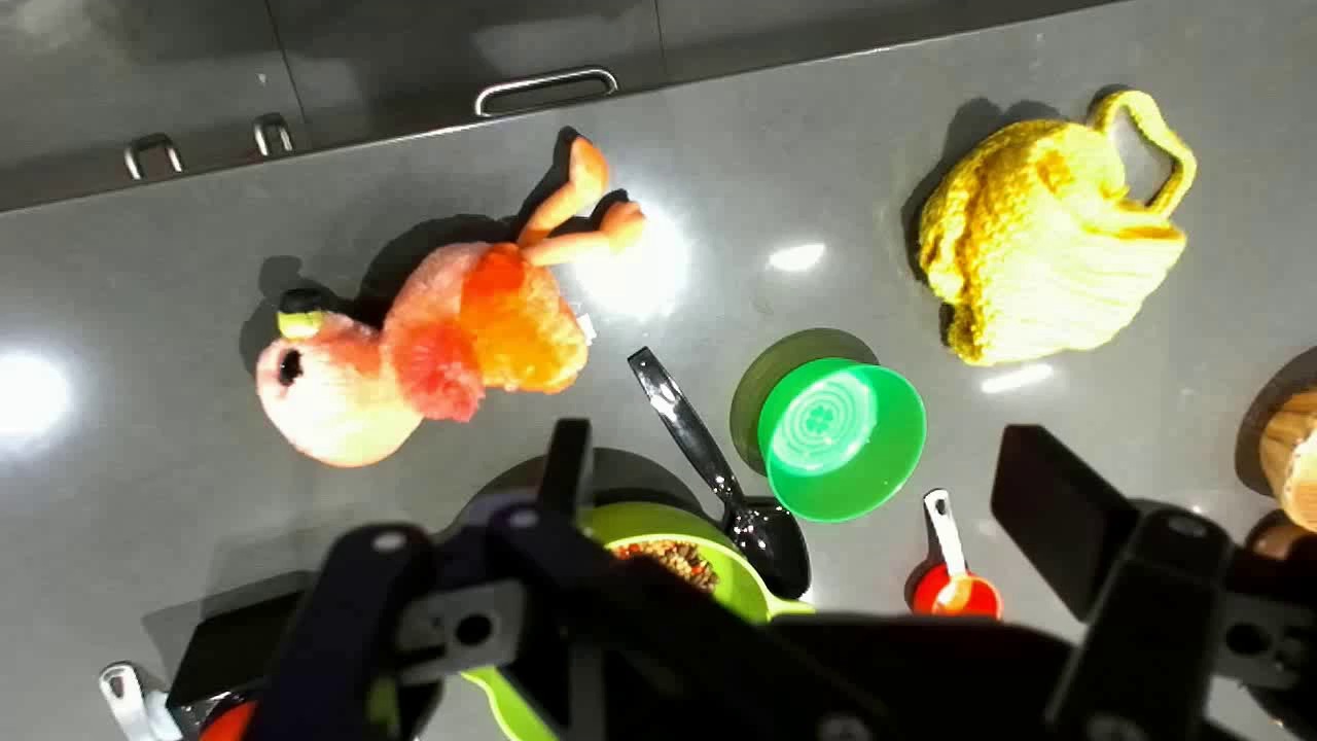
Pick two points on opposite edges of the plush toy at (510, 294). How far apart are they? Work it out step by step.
True span ≈ 22.4 cm
Edges: (274, 421), (643, 224)
Span in pixels = √((643 - 274)² + (421 - 224)²) = 418 px
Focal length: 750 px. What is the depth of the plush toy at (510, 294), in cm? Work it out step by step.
Distance = focal length · true span / span in pixels = 750 · 22.4 / 418 = 40.2 cm
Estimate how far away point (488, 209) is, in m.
0.44
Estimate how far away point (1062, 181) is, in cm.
45.4
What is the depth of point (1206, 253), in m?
0.60
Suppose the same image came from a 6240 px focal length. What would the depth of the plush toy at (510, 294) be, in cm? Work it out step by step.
Distance = focal length · true span / span in pixels = 6240 · 22.4 / 418 = 334.4 cm
